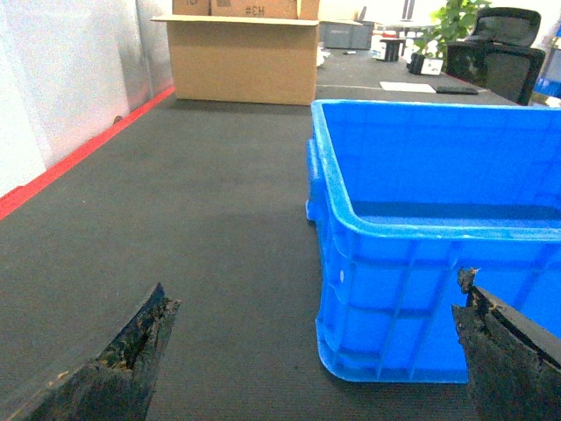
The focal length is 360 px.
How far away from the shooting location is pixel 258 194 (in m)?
0.624

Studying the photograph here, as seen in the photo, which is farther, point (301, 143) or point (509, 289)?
point (301, 143)

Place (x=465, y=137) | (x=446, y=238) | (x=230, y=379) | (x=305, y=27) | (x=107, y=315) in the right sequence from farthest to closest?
(x=305, y=27) → (x=465, y=137) → (x=107, y=315) → (x=230, y=379) → (x=446, y=238)

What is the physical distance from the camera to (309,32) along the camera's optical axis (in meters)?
1.080

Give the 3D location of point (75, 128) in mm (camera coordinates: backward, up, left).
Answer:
(-828, 213, 500)

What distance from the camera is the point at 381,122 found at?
507 millimetres

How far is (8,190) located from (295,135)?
61.6 centimetres

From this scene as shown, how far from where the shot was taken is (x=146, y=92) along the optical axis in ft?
4.020

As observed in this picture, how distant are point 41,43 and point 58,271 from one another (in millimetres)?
541

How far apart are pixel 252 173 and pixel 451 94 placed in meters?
1.139

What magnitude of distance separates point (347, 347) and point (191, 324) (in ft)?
0.544

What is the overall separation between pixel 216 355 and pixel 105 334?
0.927 feet

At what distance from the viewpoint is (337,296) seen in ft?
0.942

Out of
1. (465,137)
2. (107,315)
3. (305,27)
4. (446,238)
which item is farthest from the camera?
(305,27)

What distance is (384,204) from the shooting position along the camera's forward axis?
22.36 inches

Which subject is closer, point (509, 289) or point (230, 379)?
point (509, 289)

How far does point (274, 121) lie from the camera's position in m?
1.024

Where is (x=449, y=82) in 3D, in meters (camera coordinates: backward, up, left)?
(-1.733, 0.675, -0.786)

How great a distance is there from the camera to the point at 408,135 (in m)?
0.516

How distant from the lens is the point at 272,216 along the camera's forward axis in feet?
1.835

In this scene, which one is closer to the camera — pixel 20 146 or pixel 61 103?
pixel 20 146

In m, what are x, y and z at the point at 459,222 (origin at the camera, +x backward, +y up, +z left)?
(-0.536, -0.005, -0.259)

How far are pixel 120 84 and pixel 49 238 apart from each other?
695 mm
